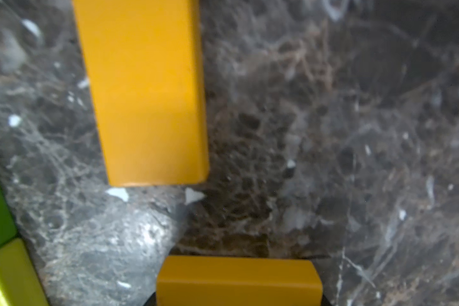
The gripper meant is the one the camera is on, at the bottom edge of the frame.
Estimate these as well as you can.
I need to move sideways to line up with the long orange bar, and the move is 25 mm to the left.
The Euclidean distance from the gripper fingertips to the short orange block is 23 mm.
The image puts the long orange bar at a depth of 57 mm.
